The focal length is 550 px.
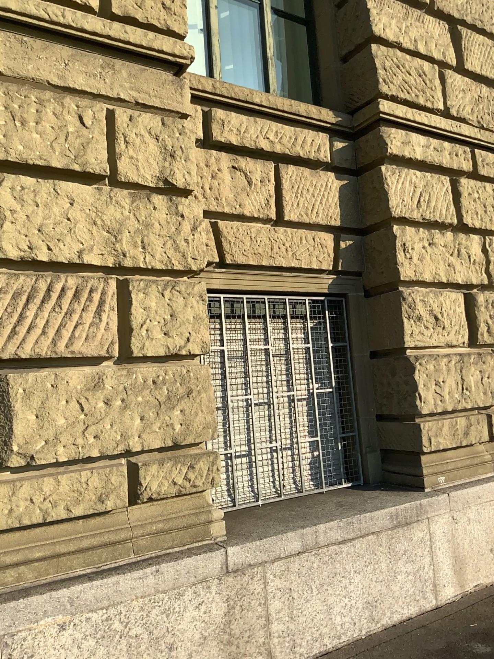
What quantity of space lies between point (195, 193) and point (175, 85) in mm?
677

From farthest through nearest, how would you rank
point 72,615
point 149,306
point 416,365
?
point 416,365 > point 149,306 > point 72,615

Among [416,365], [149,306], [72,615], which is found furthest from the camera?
[416,365]

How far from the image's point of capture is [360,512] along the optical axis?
362cm

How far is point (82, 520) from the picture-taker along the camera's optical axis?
2.76m

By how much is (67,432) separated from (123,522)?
57 centimetres

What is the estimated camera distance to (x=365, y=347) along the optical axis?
4.49 metres

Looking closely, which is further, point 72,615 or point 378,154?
point 378,154

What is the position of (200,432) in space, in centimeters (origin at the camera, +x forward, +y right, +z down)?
(312, -26, 63)

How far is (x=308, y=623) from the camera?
3.18 meters

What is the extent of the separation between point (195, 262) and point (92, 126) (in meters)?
0.96

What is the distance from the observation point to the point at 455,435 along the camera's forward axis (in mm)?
4273

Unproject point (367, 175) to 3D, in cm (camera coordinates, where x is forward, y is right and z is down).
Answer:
(445, 99, -120)

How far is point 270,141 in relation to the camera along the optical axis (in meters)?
4.13

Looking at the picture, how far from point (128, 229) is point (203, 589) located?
6.53ft

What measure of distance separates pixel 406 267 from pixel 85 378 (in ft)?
8.78

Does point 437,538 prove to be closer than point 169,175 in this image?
No

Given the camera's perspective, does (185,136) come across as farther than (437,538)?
No

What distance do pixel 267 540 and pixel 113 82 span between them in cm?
281

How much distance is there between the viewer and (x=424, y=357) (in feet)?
13.9

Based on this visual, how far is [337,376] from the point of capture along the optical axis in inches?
178

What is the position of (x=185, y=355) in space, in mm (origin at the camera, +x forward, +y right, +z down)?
(3148, -349, 189)

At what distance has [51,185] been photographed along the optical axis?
2.88 meters
